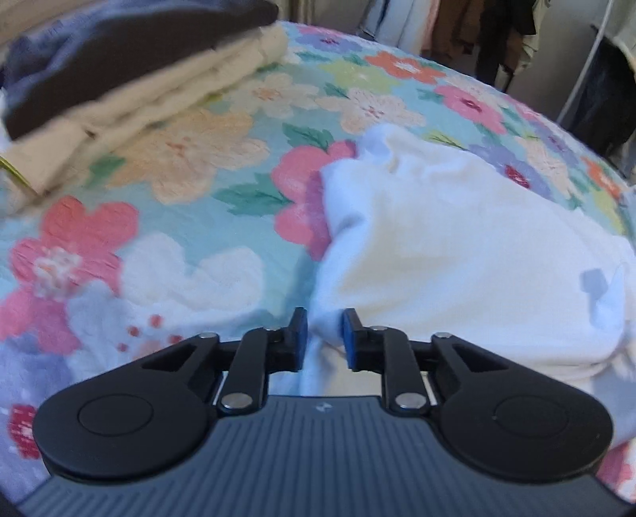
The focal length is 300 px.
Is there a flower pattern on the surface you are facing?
Yes, a colourful one.
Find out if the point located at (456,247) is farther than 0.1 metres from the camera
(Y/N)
Y.
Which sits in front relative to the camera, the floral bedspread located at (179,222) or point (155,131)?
The floral bedspread located at (179,222).
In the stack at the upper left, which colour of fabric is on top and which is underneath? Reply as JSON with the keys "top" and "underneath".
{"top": "dark navy or grey", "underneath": "cream"}
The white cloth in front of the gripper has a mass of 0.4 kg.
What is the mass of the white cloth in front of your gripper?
The white cloth has a mass of 0.4 kg.
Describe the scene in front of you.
A bed or similar surface is covered with a colourful floral spread on a light blue background. A white cloth lies in front of the dark gripper, and a stack of folded fabric in dark and cream colours sits at the upper left. Some clothes appear to be hanging in the background.
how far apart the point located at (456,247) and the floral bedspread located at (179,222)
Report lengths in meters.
Approx. 0.228 metres.
